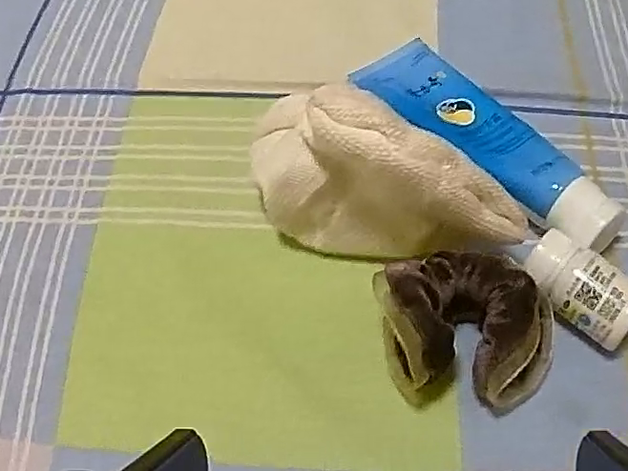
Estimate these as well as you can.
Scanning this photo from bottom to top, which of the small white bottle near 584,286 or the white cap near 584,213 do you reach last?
the white cap
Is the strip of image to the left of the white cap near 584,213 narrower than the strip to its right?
no
